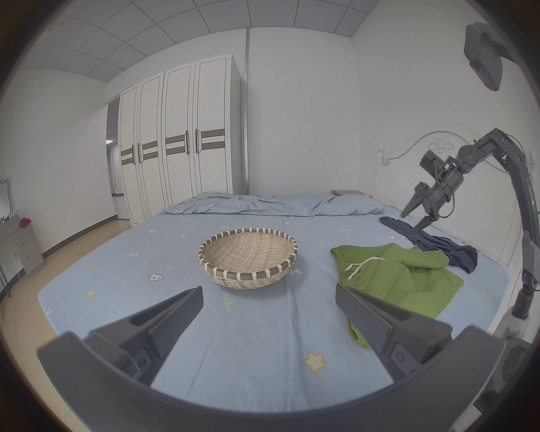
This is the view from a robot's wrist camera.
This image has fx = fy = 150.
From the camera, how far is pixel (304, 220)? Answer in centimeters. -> 80.6 centimeters.
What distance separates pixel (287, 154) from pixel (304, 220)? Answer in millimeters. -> 1254 millimeters.
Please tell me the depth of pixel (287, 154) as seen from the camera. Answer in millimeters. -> 1762 millimeters.
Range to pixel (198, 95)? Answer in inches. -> 42.7 inches.
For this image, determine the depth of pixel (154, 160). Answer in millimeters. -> 1280 millimeters.
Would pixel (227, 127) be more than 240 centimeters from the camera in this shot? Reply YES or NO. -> NO.
